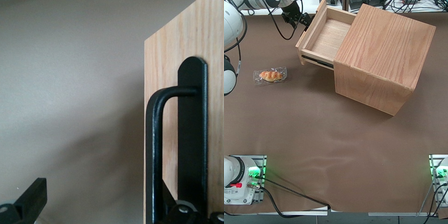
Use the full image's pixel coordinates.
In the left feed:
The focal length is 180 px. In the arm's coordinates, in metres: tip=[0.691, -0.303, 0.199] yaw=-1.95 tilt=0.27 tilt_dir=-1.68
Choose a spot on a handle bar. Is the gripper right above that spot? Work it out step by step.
Handle bar: pixel (153, 154)
Where the gripper would land: (79, 133)
Gap right in the image ≈ 0.025 m
Gap up in the image ≈ 0.031 m (measured in the arm's xy plane; from this camera angle, the point appears below the landing spot)
Image right, in the arm's axes = (cos(yaw), sin(yaw)) = (cos(-1.95), sin(-1.95)) = (-0.370, -0.929)
Image up, in the arm's axes = (-sin(yaw), cos(yaw)) = (0.929, -0.370)
Move = gap right * image right + gap up * image up = 0.025 * (-0.370, -0.929) + 0.031 * (0.929, -0.370) = (0.020, -0.035) m
Target = tip + move = (0.691, -0.303) + (0.020, -0.035) = (0.711, -0.338) m
Length of the move = sqrt(0.020^2 + (-0.035)^2) = 0.040 m
Lined up (within 0.02 m)? 0.040 >= 0.02, so no
